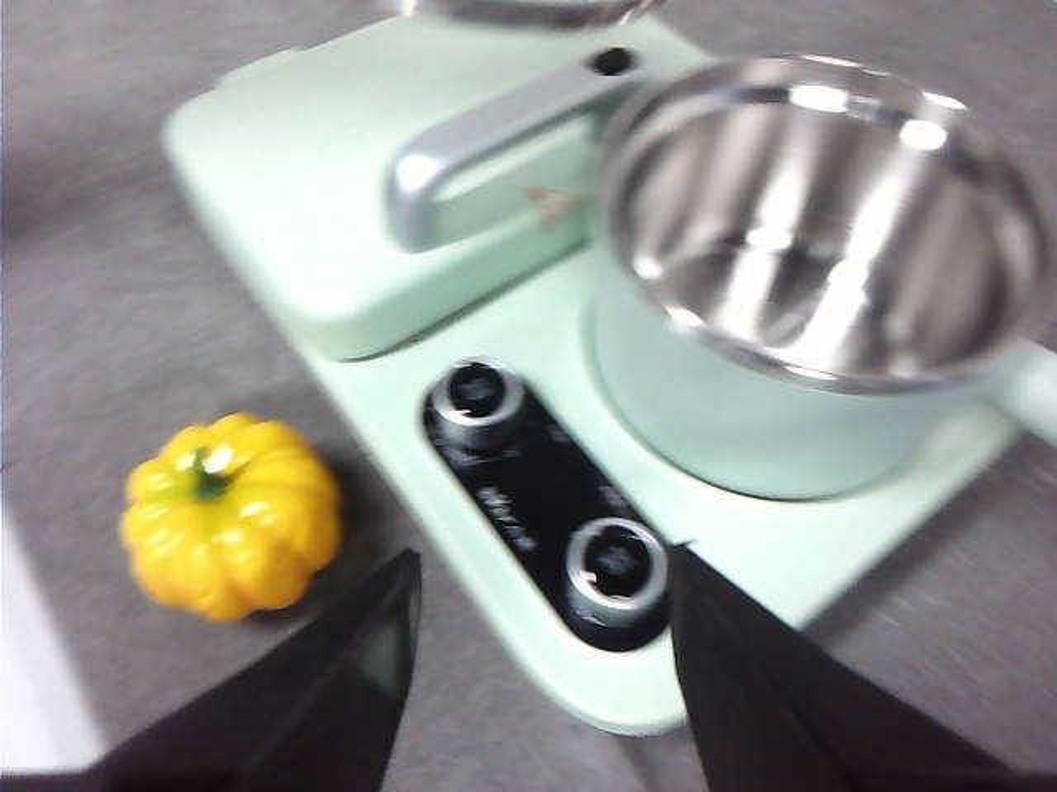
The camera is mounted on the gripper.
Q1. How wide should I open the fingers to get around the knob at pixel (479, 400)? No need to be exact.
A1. 3 centimetres.

